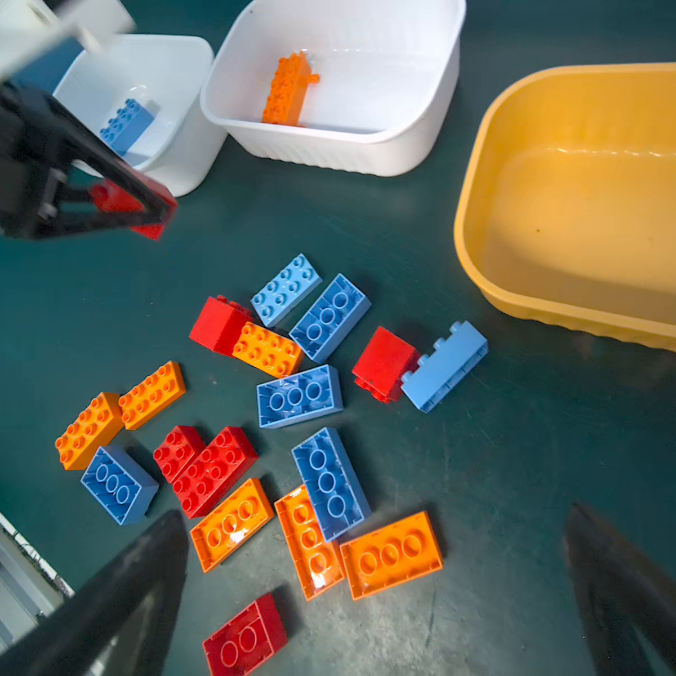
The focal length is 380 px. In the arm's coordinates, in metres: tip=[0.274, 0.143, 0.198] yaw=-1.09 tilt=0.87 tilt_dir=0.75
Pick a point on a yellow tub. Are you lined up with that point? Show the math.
Yellow tub: pixel (467, 234)
Going straight down, the gripper lands at: (445, 502)
Error right in the image ≈ 0.031 m
Error up in the image ≈ 0.160 m
Image right, in the arm's axes = (cos(yaw), sin(yaw)) = (cos(-1.09), sin(-1.09)) = (0.462, -0.887)
Image up, in the arm's axes = (-sin(yaw), cos(yaw)) = (0.887, 0.462)
Move = error right · image right + error up · image up = 0.031 · (0.462, -0.887) + 0.160 · (0.887, 0.462) = (0.156, 0.046) m
Goal = tip + move = (0.274, 0.143) + (0.156, 0.046) = (0.430, 0.189) m
Length of the move = √(0.156² + 0.046²) = 0.163 m
Lined up (within 0.02 m)? 0.163 ≥ 0.02, so no
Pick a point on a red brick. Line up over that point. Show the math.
Red brick: pixel (125, 201)
Going straight down, the gripper lands at: (445, 502)
Error right in the image ≈ -0.179 m
Error up in the image ≈ 0.170 m
Image right, in the arm's axes = (cos(yaw), sin(yaw)) = (cos(-1.09), sin(-1.09)) = (0.462, -0.887)
Image up, in the arm's axes = (-sin(yaw), cos(yaw)) = (0.887, 0.462)
Move = error right · image right + error up · image up = -0.179 · (0.462, -0.887) + 0.170 · (0.887, 0.462) = (0.068, 0.237) m
Goal = tip + move = (0.274, 0.143) + (0.068, 0.237) = (0.342, 0.380) m
Length of the move = √(0.068² + 0.237²) = 0.247 m
Lined up already (within 0.02 m)? 0.247 ≥ 0.02, so no
